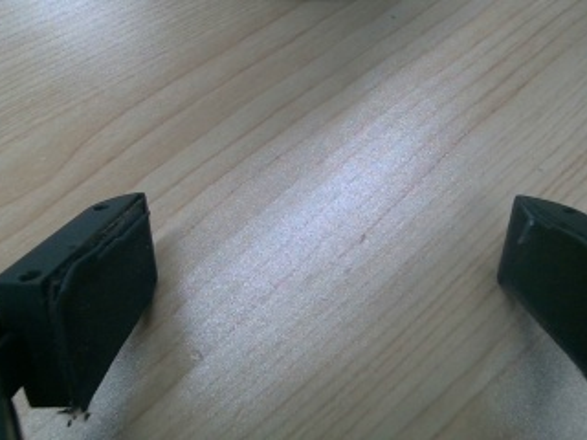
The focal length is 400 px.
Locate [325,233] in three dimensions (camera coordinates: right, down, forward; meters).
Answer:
(0.009, 0.004, 0.104)

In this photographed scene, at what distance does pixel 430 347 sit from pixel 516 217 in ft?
0.14

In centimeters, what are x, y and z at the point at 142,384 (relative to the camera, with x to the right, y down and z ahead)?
(-3.4, 3.7, 9.0)

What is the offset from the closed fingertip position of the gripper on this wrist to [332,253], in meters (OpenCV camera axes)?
(-0.003, 0.002, -0.010)

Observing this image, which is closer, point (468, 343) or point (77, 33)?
point (468, 343)

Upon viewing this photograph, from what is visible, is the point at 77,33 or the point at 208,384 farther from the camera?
the point at 77,33

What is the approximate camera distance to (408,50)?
0.13 metres

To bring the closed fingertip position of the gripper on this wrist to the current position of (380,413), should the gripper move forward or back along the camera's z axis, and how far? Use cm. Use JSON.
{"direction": "back", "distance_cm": 2.5}

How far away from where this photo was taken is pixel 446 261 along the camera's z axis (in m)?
0.10

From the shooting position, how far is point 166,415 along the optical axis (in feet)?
0.29

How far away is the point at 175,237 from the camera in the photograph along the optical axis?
0.10m

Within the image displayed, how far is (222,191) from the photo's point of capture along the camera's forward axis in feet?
0.36

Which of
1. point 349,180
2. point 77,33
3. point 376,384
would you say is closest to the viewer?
point 376,384

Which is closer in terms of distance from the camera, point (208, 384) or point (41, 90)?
point (208, 384)

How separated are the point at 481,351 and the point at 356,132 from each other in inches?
2.63

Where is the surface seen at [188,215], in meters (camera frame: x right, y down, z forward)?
(-0.028, -0.001, 0.107)

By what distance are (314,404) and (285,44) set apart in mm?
108

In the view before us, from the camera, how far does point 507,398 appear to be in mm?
88

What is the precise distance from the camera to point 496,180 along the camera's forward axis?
11.0 centimetres

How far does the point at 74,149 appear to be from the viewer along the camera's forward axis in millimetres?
115

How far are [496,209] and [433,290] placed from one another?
0.03m

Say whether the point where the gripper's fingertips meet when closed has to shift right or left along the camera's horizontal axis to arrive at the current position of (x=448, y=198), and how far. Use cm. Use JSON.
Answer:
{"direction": "right", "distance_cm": 3.0}

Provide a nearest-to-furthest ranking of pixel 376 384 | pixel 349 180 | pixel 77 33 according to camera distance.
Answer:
pixel 376 384 < pixel 349 180 < pixel 77 33

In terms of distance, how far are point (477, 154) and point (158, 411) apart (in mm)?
106

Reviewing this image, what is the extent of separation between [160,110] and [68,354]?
0.08 m

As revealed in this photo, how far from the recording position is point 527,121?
11.8cm

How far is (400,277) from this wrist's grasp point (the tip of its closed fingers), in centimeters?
2.1
